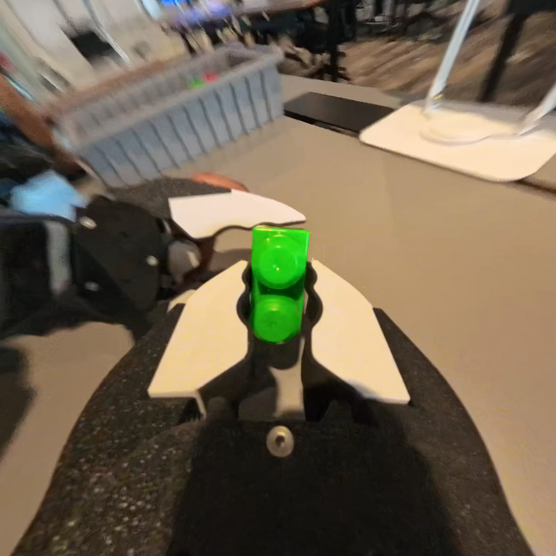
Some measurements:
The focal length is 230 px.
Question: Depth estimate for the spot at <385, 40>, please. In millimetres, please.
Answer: 3279 millimetres

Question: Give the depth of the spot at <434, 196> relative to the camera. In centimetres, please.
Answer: 27.1 centimetres

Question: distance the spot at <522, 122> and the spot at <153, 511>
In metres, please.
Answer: 0.506 metres

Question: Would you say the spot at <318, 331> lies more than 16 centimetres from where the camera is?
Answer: no

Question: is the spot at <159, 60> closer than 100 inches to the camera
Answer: yes

